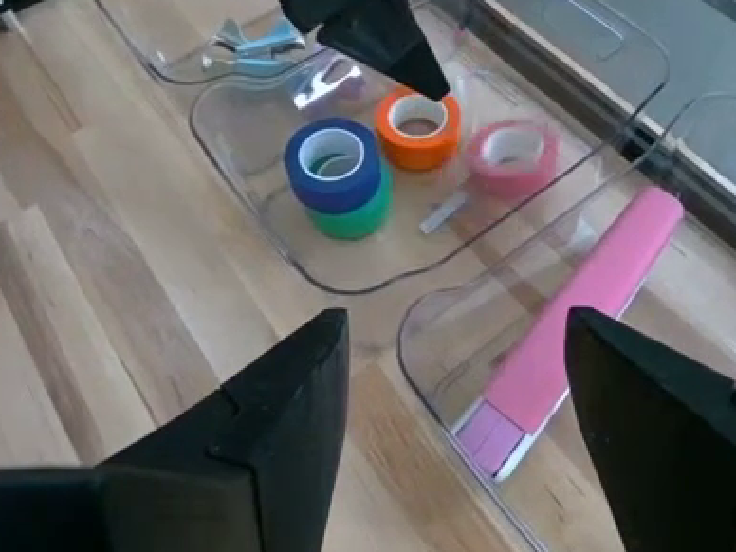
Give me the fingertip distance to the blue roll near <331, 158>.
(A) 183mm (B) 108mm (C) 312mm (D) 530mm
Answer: C
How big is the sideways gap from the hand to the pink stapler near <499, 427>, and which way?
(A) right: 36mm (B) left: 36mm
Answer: A
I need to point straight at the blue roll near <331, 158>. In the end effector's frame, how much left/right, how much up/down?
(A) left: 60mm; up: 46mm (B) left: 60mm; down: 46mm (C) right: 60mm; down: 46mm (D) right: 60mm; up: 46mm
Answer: B
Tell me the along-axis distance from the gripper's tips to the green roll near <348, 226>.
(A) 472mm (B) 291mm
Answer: B
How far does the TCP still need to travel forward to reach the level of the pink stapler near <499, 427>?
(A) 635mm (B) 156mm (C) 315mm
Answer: B
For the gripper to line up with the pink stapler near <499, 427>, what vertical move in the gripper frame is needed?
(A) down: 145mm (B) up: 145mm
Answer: A
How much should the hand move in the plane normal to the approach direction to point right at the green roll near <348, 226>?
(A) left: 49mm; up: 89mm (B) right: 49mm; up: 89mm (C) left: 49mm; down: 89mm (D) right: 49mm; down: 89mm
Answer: C
